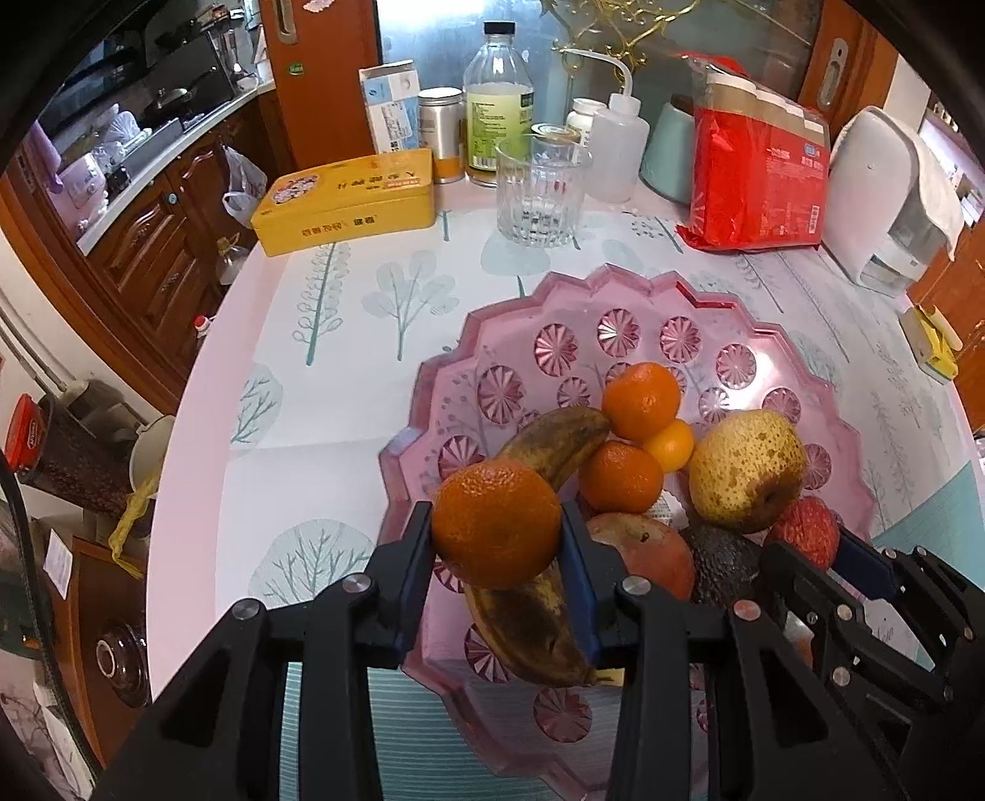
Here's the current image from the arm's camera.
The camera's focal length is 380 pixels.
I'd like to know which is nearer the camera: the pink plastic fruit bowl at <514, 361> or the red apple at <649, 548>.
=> The red apple, I think.
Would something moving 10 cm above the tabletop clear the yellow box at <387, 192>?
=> yes
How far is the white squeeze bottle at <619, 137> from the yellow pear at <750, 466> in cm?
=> They're about 34.6 cm apart.
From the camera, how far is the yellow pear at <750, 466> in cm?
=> Maybe 15.3 cm.
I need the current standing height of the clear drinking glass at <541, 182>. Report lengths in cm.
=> It stands 7.9 cm high.
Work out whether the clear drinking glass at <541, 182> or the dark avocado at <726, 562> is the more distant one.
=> The farther one is the clear drinking glass.
